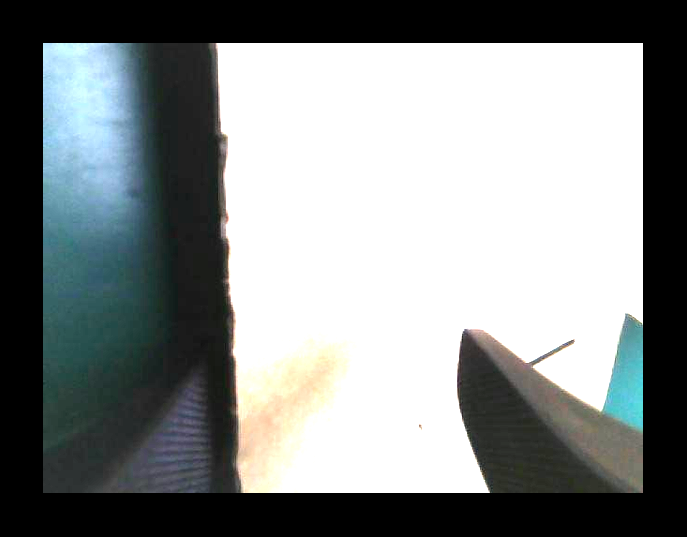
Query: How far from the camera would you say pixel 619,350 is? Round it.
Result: In this image, the depth of pixel 619,350 is roughly 33 centimetres.
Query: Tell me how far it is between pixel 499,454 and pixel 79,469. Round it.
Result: In the real scene, pixel 499,454 and pixel 79,469 are separated by 8 centimetres, point to point.
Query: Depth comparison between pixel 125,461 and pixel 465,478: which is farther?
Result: Of the two, pixel 125,461 and pixel 465,478, the farther is pixel 465,478.
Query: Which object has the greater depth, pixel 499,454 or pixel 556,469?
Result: Of pixel 499,454 and pixel 556,469, the one with the larger depth is pixel 499,454.
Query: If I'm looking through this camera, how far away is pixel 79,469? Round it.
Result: Seen from the camera, pixel 79,469 lies at a depth of 6 centimetres.
